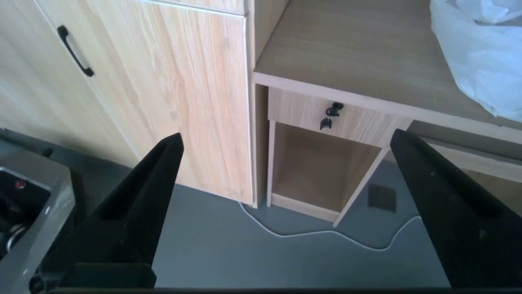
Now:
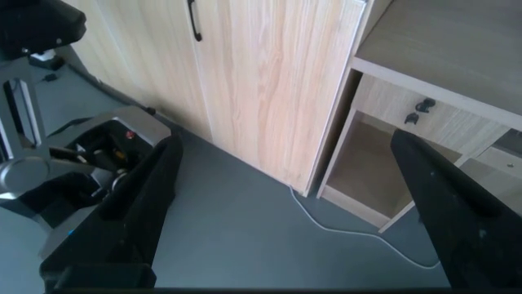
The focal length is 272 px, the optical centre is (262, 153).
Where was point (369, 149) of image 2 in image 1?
[308, 146]
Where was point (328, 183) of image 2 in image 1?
[273, 191]
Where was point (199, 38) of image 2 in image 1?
[90, 73]
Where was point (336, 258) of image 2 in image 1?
[296, 264]
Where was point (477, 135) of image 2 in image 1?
[389, 129]
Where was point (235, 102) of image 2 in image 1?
[153, 131]
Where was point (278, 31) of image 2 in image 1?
[169, 56]
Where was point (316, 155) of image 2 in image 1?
[251, 170]
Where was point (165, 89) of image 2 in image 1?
[78, 128]
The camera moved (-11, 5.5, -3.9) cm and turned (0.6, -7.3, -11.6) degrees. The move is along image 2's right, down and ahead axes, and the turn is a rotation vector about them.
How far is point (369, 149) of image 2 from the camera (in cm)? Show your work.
Match in image 1: (308, 146)
Lens distortion: small
Without the rotation = (308, 146) rotated by (-0.6, 7.3, 11.6) degrees = (345, 162)
Disparity in x = 345 − 369 = -24 px
Pixels from centre = 345 − 262 = 83 px
Depth = (focal length × move right − pixels from centre × move ahead) ÷ disparity = (272 × (-11) − 83 × (-3.9)) ÷ (-24) = (-2992 − (-323.7)) ÷ (-24) = -2668.3 ÷ (-24) = 111.2 cm
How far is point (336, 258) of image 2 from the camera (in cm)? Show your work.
Match in image 1: (296, 264)
Lens distortion: small
Without the rotation = (296, 264) rotated by (-0.6, 7.3, 11.6) degrees = (308, 278)
Disparity in x = 308 − 336 = -28 px
Pixels from centre = 308 − 262 = 46 px
Depth = (focal length × move right − pixels from centre × move ahead) ÷ disparity = (272 × (-11) − 46 × (-3.9)) ÷ (-28) = (-2992 − (-179.4)) ÷ (-28) = -2812.6 ÷ (-28) = 100.5 cm
